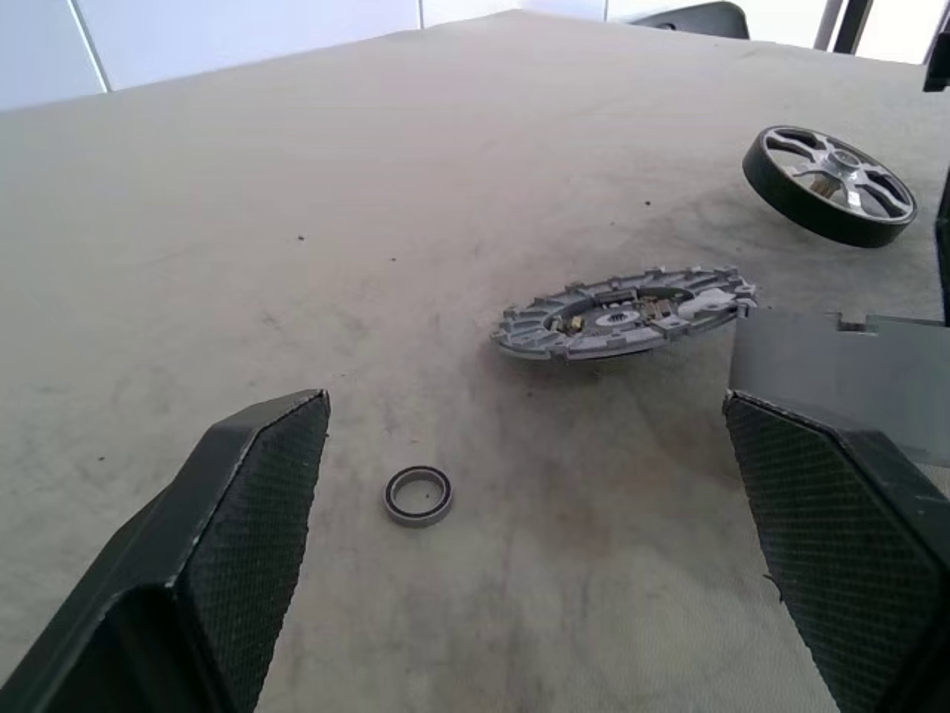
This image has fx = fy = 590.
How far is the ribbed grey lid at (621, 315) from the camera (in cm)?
20.3
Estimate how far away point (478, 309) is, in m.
0.239
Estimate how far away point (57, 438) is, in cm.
19.3
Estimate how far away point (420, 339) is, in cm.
22.6
